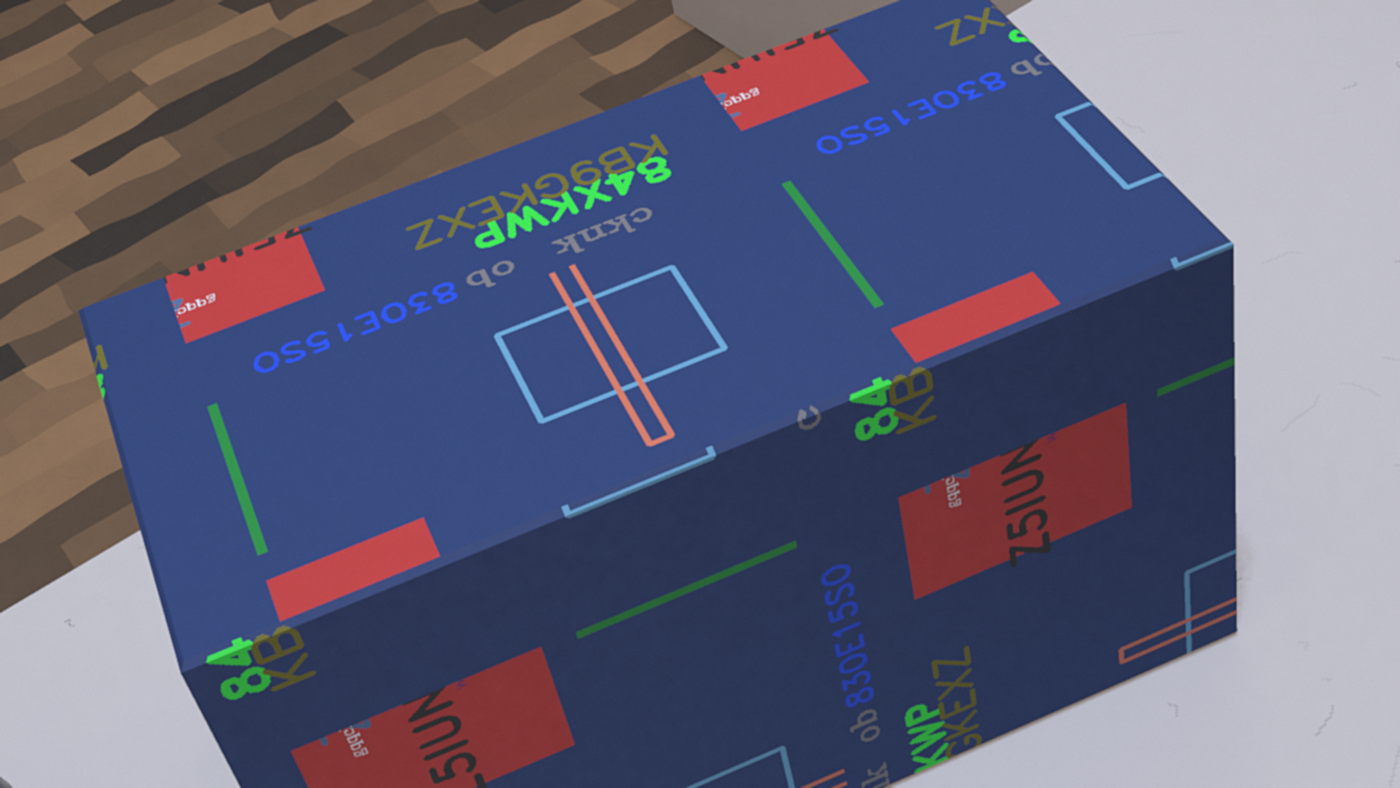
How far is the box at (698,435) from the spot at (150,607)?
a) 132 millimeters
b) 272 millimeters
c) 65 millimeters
a

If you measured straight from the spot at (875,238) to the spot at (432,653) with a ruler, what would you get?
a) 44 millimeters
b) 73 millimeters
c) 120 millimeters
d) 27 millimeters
b

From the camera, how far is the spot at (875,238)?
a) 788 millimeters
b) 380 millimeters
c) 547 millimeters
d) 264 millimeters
d

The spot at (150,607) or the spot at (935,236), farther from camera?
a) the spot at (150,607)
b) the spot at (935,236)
a

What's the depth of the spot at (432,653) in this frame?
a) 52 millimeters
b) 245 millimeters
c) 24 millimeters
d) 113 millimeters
b

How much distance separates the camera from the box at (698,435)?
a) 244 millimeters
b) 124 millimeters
a

